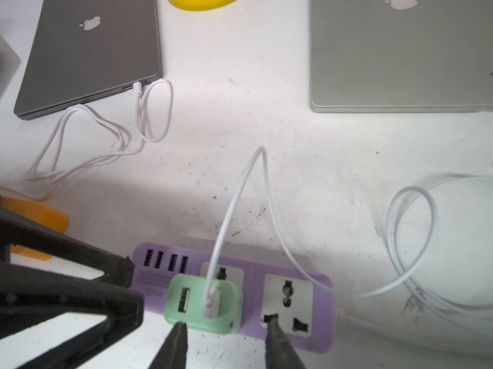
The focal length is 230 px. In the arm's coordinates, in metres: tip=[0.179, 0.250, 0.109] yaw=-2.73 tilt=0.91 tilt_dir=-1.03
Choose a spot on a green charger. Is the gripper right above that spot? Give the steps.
Green charger: pixel (184, 307)
Where the gripper would land: (233, 330)
Error right in the image ≈ -0.027 m
Error up in the image ≈ 0.010 m
Image right, in the arm's axes = (cos(yaw), sin(yaw)) = (cos(-2.73), sin(-2.73)) = (-0.916, -0.400)
Image up, in the arm's axes = (-sin(yaw), cos(yaw)) = (0.400, -0.916)
Move = error right * image right + error up * image up = -0.027 * (-0.916, -0.400) + 0.010 * (0.400, -0.916) = (0.029, 0.002) m
Target = tip + move = (0.179, 0.250) + (0.029, 0.002) = (0.208, 0.252) m
Distance to move = sqrt(0.029^2 + 0.002^2) = 0.029 m
Lined up (within 0.02 m)? 0.029 >= 0.02, so no
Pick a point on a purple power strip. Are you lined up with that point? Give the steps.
Purple power strip: pixel (182, 260)
Where the gripper would land: (233, 330)
Error right in the image ≈ -0.045 m
Error up in the image ≈ 0.045 m
Image right, in the arm's axes = (cos(yaw), sin(yaw)) = (cos(-2.73), sin(-2.73)) = (-0.916, -0.400)
Image up, in the arm's axes = (-sin(yaw), cos(yaw)) = (0.400, -0.916)
Move = error right * image right + error up * image up = -0.045 * (-0.916, -0.400) + 0.045 * (0.400, -0.916) = (0.059, -0.023) m
Target = tip + move = (0.179, 0.250) + (0.059, -0.023) = (0.238, 0.227) m
Distance to move = sqrt(0.059^2 + (-0.023)^2) = 0.063 m
Lined up (within 0.02 m)? 0.063 >= 0.02, so no
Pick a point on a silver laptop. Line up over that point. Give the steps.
Silver laptop: pixel (95, 52)
Where the gripper would land: (233, 330)
Error right in the image ≈ -0.207 m
Error up in the image ≈ 0.339 m
Image right, in the arm's axes = (cos(yaw), sin(yaw)) = (cos(-2.73), sin(-2.73)) = (-0.916, -0.400)
Image up, in the arm's axes = (-sin(yaw), cos(yaw)) = (0.400, -0.916)
Move = error right * image right + error up * image up = -0.207 * (-0.916, -0.400) + 0.339 * (0.400, -0.916) = (0.325, -0.228) m
Target = tip + move = (0.179, 0.250) + (0.325, -0.228) = (0.504, 0.022) m
Distance to move = sqrt(0.325^2 + (-0.228)^2) = 0.397 m
Lined up before the move (within 0.02 m)? 0.397 >= 0.02, so no
